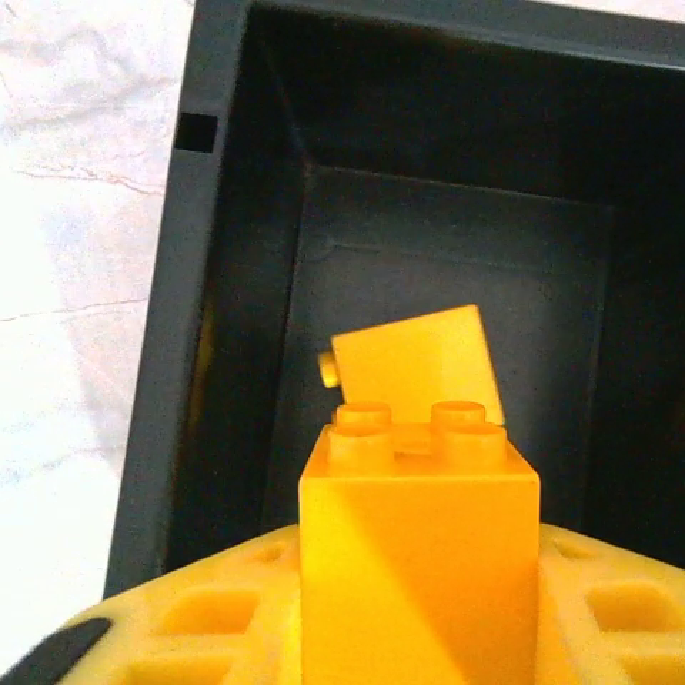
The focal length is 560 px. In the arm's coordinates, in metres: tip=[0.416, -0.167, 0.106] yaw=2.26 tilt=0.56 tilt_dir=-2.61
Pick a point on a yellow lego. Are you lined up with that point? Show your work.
Yellow lego: pixel (420, 558)
Spot straight below the gripper: (418, 556)
Offset right in the image ≈ -0.002 m
Offset up in the image ≈ 0.005 m
Image right, in the arm's axes = (cos(yaw), sin(yaw)) = (cos(2.26), sin(2.26)) = (-0.636, 0.772)
Image up, in the arm's axes = (-sin(yaw), cos(yaw)) = (-0.772, -0.636)
Move = offset right × image right + offset up × image up = -0.002 × (-0.636, 0.772) + 0.005 × (-0.772, -0.636) = (-0.003, -0.005) m
Goal = tip + move = (0.416, -0.167) + (-0.003, -0.005) = (0.413, -0.172) m
Length of the move = √((-0.003)² + (-0.005)²) = 0.006 m
Lined up (within 0.02 m)? 0.006 < 0.02, so yes
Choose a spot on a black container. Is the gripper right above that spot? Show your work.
Black container: pixel (181, 358)
Spot straight below the gripper: (418, 556)
Offset right in the image ≈ -0.041 m
Offset up in the image ≈ 0.034 m
Image right, in the arm's axes = (cos(yaw), sin(yaw)) = (cos(2.26), sin(2.26)) = (-0.636, 0.772)
Image up, in the arm's axes = (-sin(yaw), cos(yaw)) = (-0.772, -0.636)
Move = offset right × image right + offset up × image up = -0.041 × (-0.636, 0.772) + 0.034 × (-0.772, -0.636) = (0.000, -0.053) m
Goal = tip + move = (0.416, -0.167) + (0.000, -0.053) = (0.416, -0.220) m
Length of the move = √(0.000² + (-0.053)²) = 0.053 m
Lined up (within 0.02 m)? 0.053 ≥ 0.02, so no
